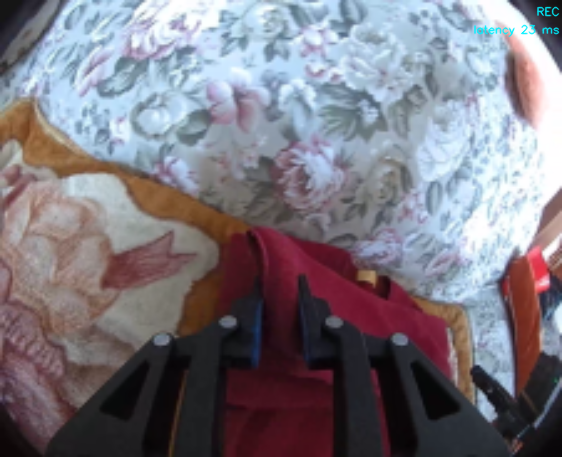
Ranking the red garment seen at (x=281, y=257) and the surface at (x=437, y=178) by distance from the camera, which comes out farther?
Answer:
It's the surface at (x=437, y=178).
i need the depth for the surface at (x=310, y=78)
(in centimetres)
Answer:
It's 18.3 centimeters away.
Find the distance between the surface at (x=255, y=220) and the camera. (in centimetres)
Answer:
About 25.8 centimeters.
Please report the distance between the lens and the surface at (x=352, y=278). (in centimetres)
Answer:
About 28.6 centimeters from the camera.
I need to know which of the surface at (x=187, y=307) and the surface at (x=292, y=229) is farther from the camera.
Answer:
The surface at (x=292, y=229) is the more distant one.
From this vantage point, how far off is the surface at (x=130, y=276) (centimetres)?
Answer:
14.9 centimeters or so.
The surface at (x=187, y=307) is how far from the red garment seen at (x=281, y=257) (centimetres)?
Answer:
Close to 10.7 centimeters.
